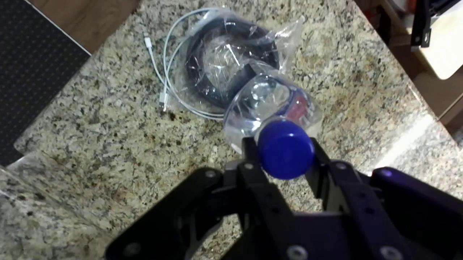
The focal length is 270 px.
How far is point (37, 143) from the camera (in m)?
0.371
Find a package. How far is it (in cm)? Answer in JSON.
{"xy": [227, 42], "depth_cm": 37.9}
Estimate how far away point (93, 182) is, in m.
0.398
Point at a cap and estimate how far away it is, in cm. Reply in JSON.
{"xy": [285, 145], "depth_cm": 14.4}
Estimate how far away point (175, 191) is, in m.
0.109
